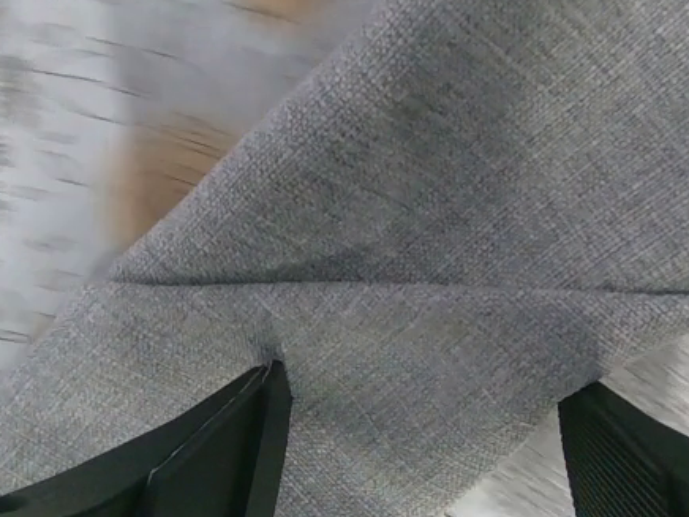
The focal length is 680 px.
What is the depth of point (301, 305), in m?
0.14
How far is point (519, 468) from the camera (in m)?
0.16
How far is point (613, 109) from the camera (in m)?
0.12
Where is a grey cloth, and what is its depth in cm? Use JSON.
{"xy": [640, 87], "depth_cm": 12.2}
